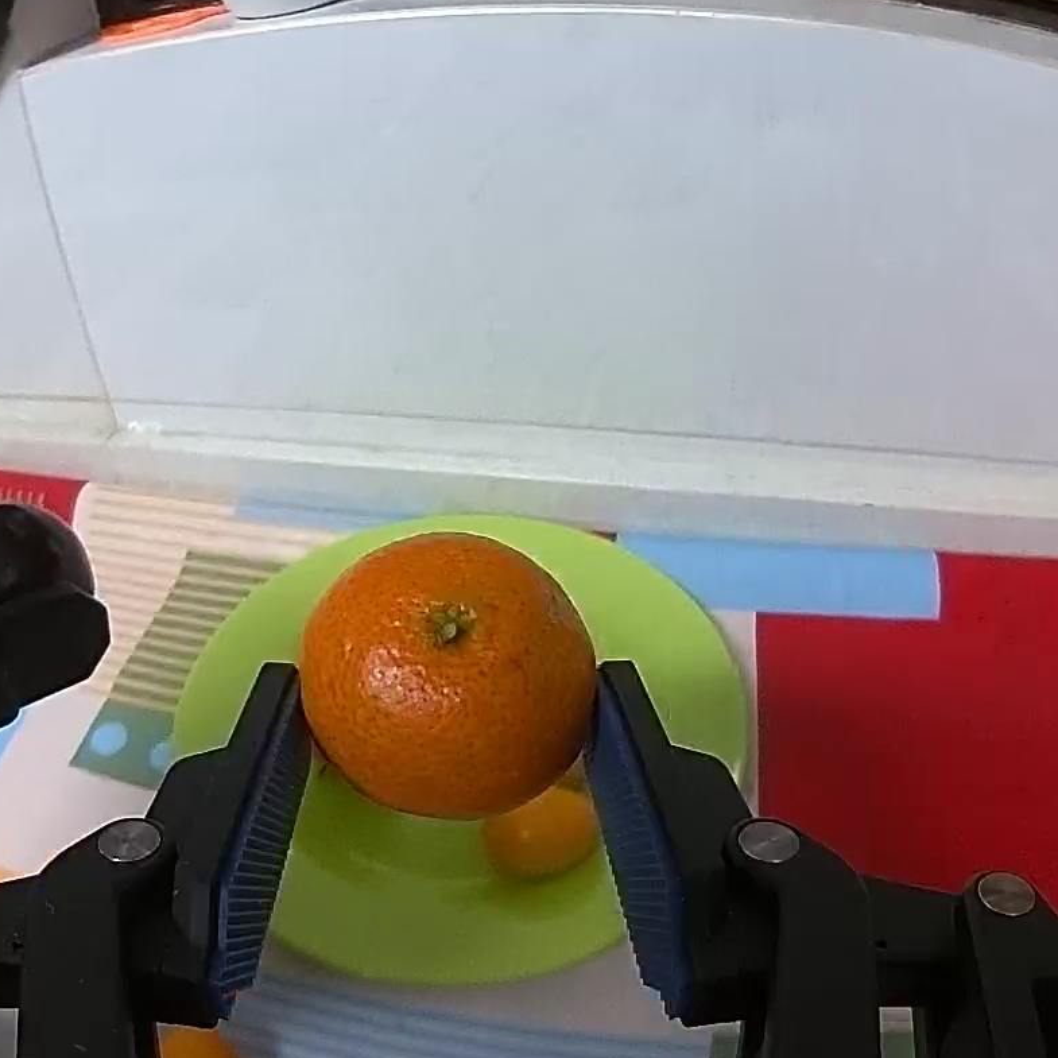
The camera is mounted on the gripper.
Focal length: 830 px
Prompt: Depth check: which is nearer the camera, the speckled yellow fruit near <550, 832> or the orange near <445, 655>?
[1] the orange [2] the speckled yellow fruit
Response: 1

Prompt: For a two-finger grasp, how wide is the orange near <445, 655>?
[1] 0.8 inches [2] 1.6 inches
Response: 2

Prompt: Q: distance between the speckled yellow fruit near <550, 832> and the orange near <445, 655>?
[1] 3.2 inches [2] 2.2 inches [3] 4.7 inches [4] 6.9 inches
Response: 4

